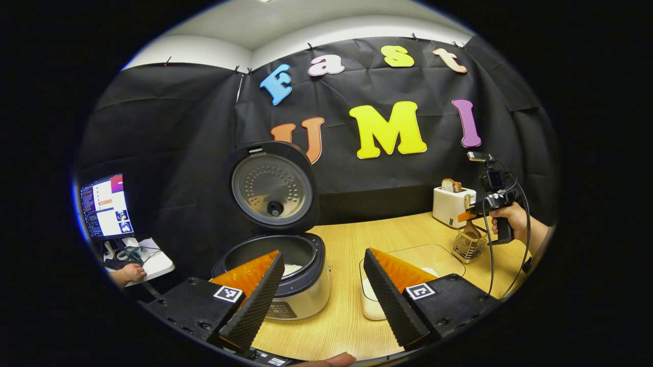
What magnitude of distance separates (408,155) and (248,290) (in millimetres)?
762

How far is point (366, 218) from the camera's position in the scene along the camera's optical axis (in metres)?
0.776

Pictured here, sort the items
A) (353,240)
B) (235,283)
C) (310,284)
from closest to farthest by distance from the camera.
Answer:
1. (235,283)
2. (310,284)
3. (353,240)

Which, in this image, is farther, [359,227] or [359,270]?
[359,227]

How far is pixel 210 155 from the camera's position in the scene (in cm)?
77.1

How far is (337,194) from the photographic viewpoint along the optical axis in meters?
0.774

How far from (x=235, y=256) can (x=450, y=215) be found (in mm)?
703

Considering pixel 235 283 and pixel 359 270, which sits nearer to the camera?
pixel 235 283

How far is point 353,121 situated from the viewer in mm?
713

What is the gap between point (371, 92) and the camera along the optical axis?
65.1cm

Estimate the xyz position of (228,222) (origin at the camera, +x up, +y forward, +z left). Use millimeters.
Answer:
(-266, 860, 611)

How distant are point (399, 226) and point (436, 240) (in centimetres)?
21.6

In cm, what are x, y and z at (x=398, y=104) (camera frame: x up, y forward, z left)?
(43.3, 61.6, -34.4)

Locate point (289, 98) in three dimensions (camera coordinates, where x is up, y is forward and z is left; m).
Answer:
(0.583, 0.808, 0.215)

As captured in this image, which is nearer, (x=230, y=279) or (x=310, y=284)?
(x=230, y=279)

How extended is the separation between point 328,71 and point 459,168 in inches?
35.92

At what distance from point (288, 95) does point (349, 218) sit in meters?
0.866

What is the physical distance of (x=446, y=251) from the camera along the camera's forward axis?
34.5 centimetres

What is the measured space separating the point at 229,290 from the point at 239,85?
135.6 centimetres

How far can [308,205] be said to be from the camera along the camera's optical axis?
0.360 m

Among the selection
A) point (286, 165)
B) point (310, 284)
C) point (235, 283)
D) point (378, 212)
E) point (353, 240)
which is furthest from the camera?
point (378, 212)

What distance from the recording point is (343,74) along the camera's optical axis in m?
0.682

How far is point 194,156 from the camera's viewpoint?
68.5cm
